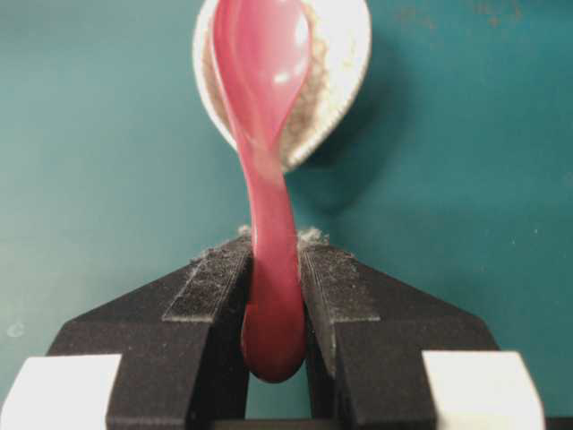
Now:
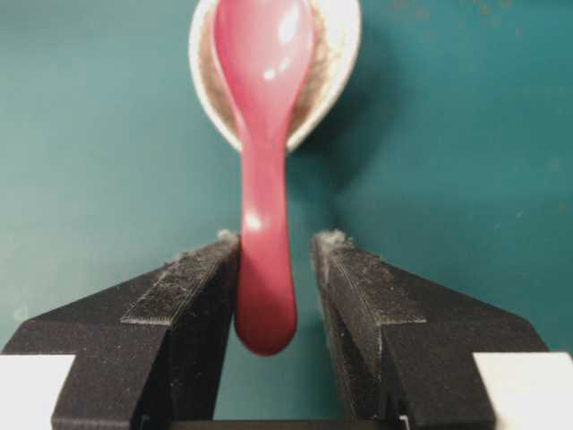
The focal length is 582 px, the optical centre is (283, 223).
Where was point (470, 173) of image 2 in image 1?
[484, 186]
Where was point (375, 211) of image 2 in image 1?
[387, 225]
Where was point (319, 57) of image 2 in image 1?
[326, 66]
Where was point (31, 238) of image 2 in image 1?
[28, 250]
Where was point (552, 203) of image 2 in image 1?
[568, 218]
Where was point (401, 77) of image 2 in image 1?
[411, 87]
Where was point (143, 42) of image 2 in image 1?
[145, 48]
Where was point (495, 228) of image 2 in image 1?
[510, 244]
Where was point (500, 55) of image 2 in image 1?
[511, 67]
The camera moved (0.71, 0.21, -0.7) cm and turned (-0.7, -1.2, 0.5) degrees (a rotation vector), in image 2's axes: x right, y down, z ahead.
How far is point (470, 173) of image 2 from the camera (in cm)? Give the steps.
Match in image 1: (484, 186)
Lens distortion: small
Without the rotation = (484, 186) rotated by (0.7, 1.2, -0.5) degrees = (498, 177)
Parallax in x = 498 - 470 = 28 px
Pixels from centre = 498 - 283 = 215 px
Depth = (focal length * move right - pixels from centre * move ahead) / parallax = (582 * 0.71 - 215 * (-0.7)) / 28 = (413.22 - (-150.5)) / 28 = 563.72 / 28 = 20.1 cm
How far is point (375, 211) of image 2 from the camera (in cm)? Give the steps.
Match in image 1: (387, 225)
Lens distortion: small
Without the rotation = (387, 225) rotated by (0.7, 1.2, -0.5) degrees = (400, 217)
Parallax in x = 400 - 375 = 25 px
Pixels from centre = 400 - 283 = 117 px
Depth = (focal length * move right - pixels from centre * move ahead) / parallax = (582 * 0.71 - 117 * (-0.7)) / 25 = (413.22 - (-81.9)) / 25 = 495.12 / 25 = 19.8 cm
